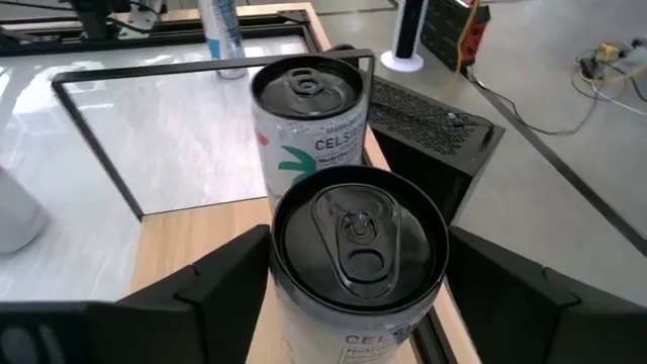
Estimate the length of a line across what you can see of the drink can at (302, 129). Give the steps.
Real size ≈ 5.4 cm
Edges: (257, 138), (365, 117)
Apparent size = √((365 − 257)² + (138 − 117)²) = 110 px
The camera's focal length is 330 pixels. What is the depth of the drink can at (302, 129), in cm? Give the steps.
Depth = focal length × real size / apparent size = 330 × 5.4 / 110 = 16.2 cm
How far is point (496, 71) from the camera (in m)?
2.283
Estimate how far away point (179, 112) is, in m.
0.469
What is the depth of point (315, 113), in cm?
14.7
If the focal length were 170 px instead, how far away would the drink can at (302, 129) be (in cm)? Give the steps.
Depth = focal length × real size / apparent size = 170 × 5.4 / 110 = 8.3 cm
